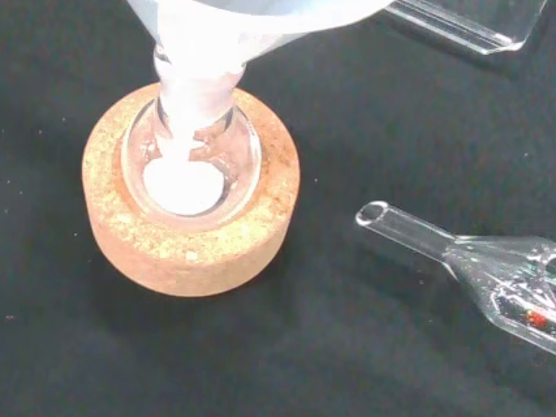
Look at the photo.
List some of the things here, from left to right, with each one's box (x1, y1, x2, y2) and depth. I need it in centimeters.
1. cork ring stand: [82, 85, 299, 297], 27.6 cm
2. round-bottom glass flask: [121, 47, 262, 232], 27.0 cm
3. white object: [143, 158, 225, 216], 28.0 cm

